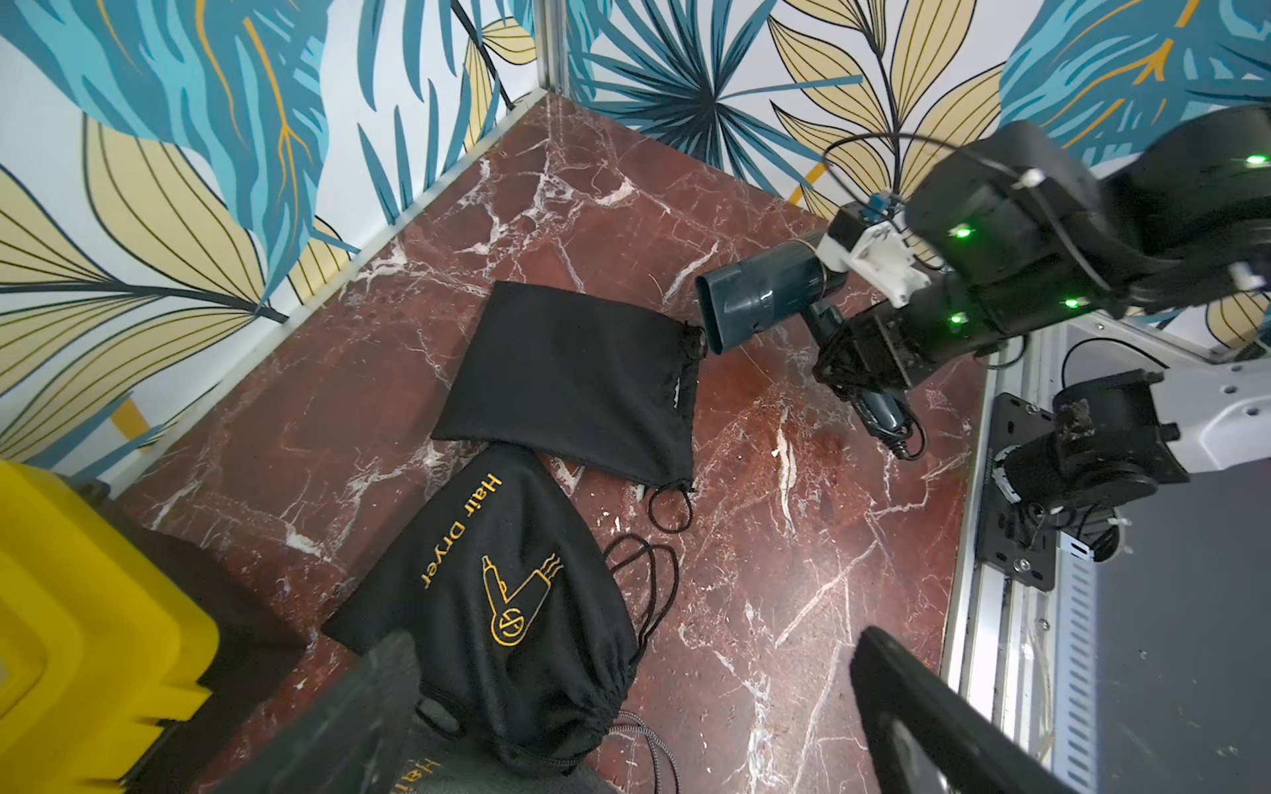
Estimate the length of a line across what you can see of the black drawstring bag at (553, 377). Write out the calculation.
Actual size ≈ 23.9 cm
Edge pixels: (471, 344), (691, 433)
Apparent size = √((691 - 471)² + (433 - 344)²) = 237 px
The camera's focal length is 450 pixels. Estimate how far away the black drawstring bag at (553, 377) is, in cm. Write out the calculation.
Depth = focal length × actual size / apparent size = 450 × 23.9 / 237 = 45.4 cm
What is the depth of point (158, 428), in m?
0.428
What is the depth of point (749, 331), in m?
0.433
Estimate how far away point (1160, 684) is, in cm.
40.6
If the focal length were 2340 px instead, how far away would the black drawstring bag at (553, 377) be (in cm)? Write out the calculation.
Depth = focal length × actual size / apparent size = 2340 × 23.9 / 237 = 236.0 cm
